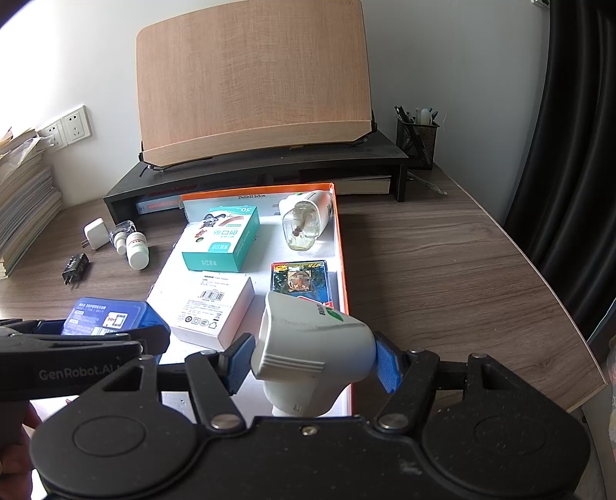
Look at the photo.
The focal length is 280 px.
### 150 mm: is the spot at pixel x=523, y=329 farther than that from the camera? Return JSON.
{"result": true}

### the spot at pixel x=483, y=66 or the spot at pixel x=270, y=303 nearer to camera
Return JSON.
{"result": "spot at pixel x=270, y=303"}

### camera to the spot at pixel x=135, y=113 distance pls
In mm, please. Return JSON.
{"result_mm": 470}

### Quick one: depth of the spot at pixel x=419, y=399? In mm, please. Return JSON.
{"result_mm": 64}

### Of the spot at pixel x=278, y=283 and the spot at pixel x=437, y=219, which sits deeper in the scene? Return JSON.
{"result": "spot at pixel x=437, y=219"}

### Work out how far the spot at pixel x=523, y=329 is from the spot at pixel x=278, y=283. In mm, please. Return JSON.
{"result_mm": 265}

